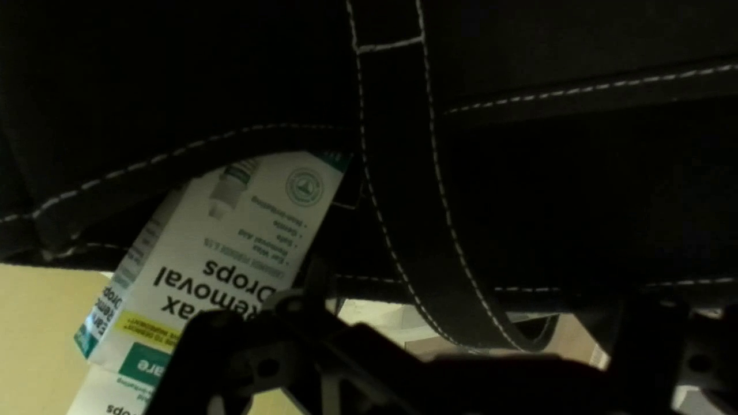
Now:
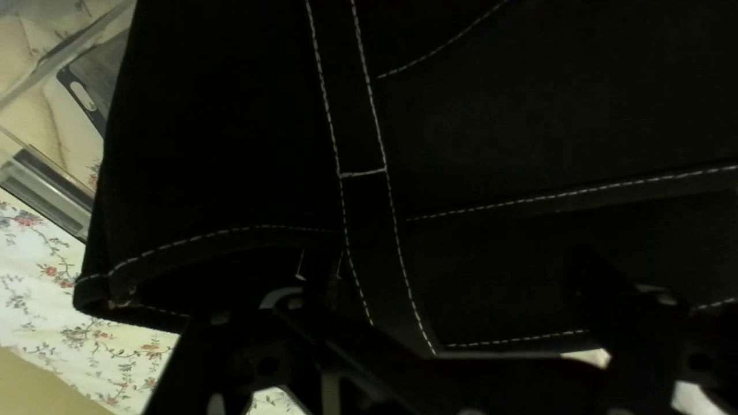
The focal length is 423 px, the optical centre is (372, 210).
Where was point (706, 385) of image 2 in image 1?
on the gripper
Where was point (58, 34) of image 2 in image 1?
out of view
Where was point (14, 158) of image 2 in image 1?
out of view
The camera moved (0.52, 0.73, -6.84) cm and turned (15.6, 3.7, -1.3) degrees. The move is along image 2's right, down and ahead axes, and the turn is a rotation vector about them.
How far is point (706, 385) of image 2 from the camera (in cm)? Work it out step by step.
In image 1: it moves with the camera, so can't triangulate
Depth by eye ≈ 11.5 cm
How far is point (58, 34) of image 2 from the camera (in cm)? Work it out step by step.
In image 1: out of view, so can't triangulate
Depth by eye ≈ 40.4 cm
